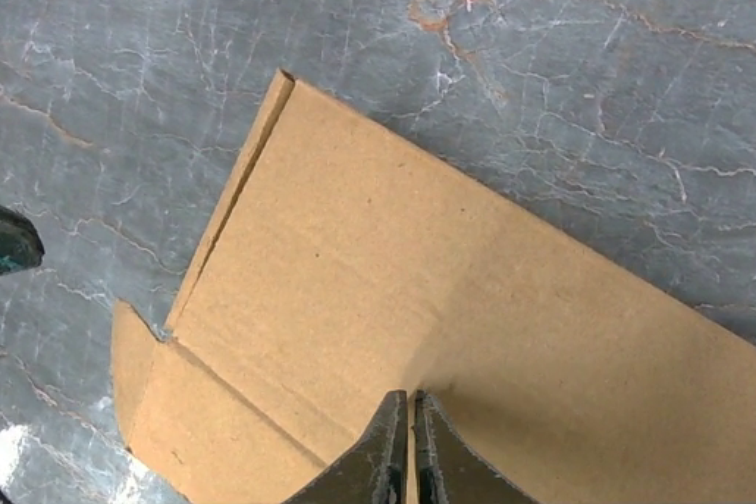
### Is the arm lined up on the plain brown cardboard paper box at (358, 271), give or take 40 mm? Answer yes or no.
Yes.

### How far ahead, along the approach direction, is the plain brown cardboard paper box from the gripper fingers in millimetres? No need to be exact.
34 mm.

